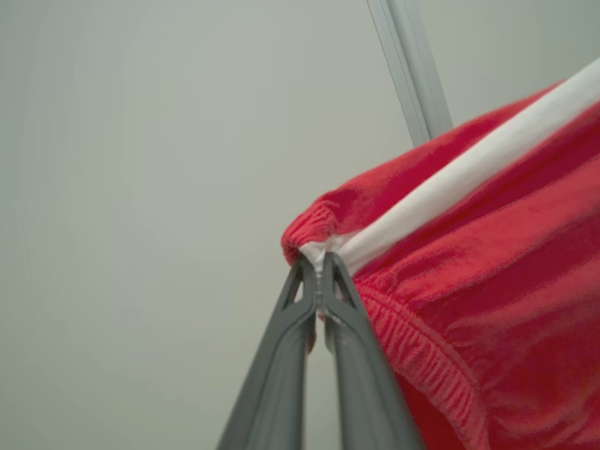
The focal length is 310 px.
- the surface at (281, 148) → the surface at (40, 202) length: 27.4 cm.
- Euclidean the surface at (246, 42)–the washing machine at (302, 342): Washing machine not found.
- measured depth of the surface at (428, 74): 41.9 cm.
- the pale wall at (77, 187) depth: 36.3 cm.
